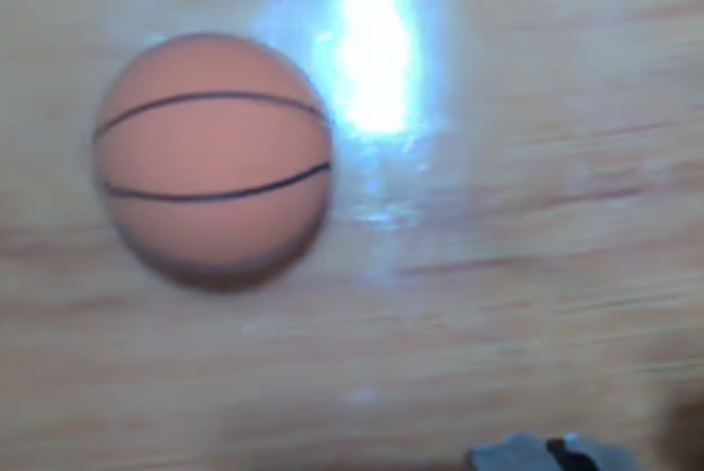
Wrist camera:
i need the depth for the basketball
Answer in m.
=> It's 0.289 m away.
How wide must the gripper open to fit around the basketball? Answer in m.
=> It measures about 0.056 m.
